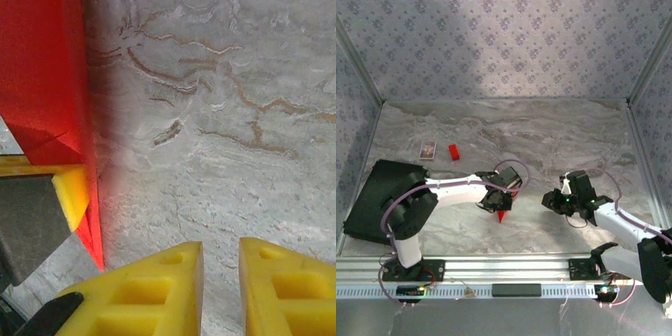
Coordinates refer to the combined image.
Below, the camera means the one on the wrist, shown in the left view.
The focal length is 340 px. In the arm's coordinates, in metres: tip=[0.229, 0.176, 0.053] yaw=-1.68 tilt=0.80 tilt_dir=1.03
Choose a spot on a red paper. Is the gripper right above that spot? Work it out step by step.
Red paper: at (16, 40)
Going straight down, the gripper lands at: (296, 213)
Error right in the image ≈ -0.146 m
Error up in the image ≈ 0.073 m
Image right, in the arm's axes = (cos(yaw), sin(yaw)) = (cos(-1.68), sin(-1.68)) = (-0.109, -0.994)
Image up, in the arm's axes = (-sin(yaw), cos(yaw)) = (0.994, -0.109)
Move = error right * image right + error up * image up = -0.146 * (-0.109, -0.994) + 0.073 * (0.994, -0.109) = (0.088, 0.137) m
New position = tip + move = (0.229, 0.176) + (0.088, 0.137) = (0.317, 0.313) m
Length of the move = sqrt(0.088^2 + 0.137^2) = 0.163 m
Lined up (within 0.02 m)? 0.163 >= 0.02, so no
